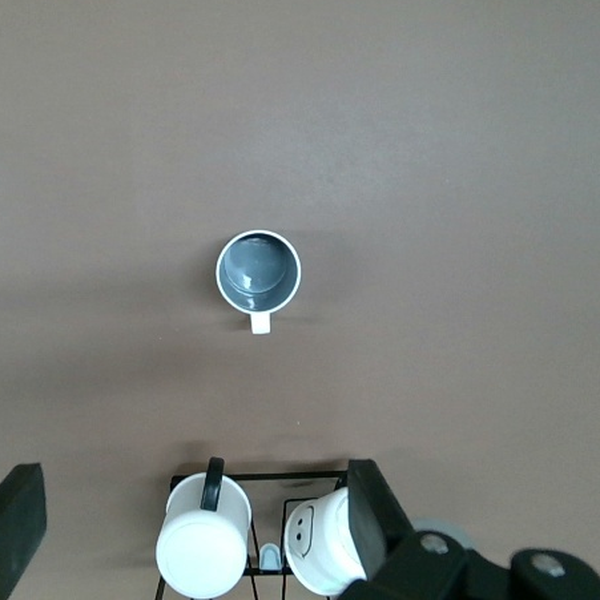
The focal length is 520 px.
Q: For the next grasp on the cup at x=258, y=268, shift left or shift right?
A: right
Q: Estimate how much forward motion is left before the fingertips come level with the cup at x=258, y=268. Report lengths in cm. Leave out the unit.
A: 43.3
